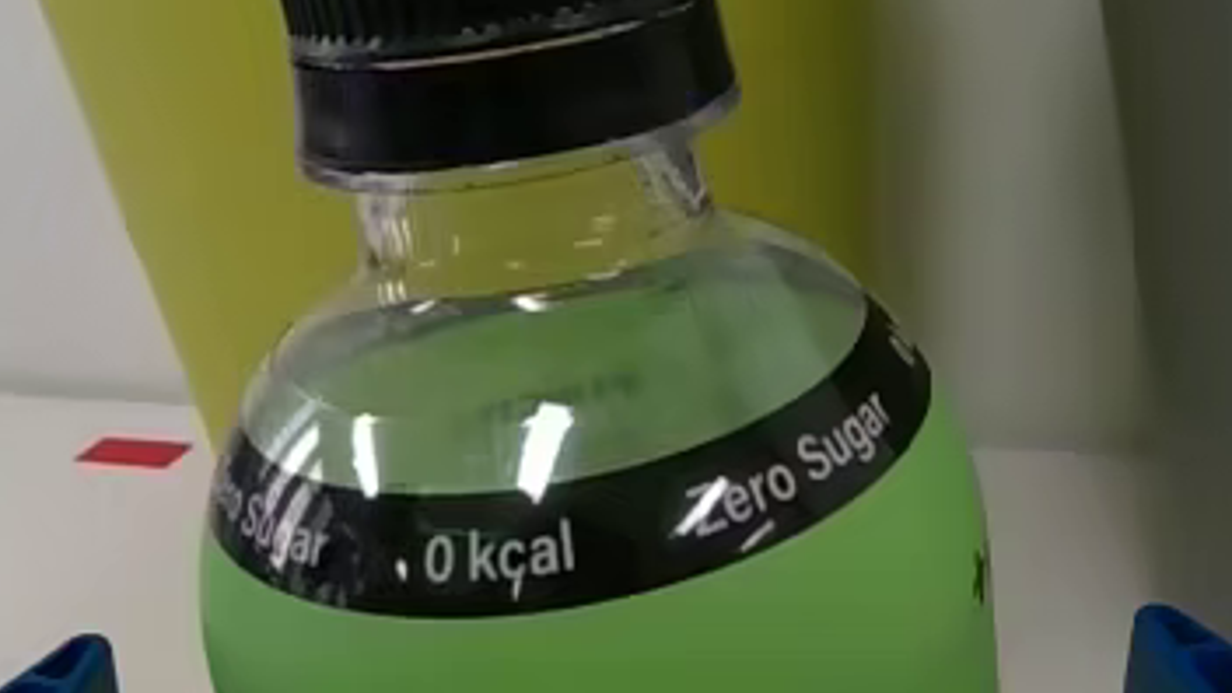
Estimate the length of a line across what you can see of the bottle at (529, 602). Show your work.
Real size ≈ 5.5 cm
Edges: (205, 622), (987, 574)
Apparent size = √((987 − 205)² + (622 − 574)²) = 783 px
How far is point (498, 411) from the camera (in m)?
0.086
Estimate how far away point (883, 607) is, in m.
0.088
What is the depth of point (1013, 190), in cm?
40.0
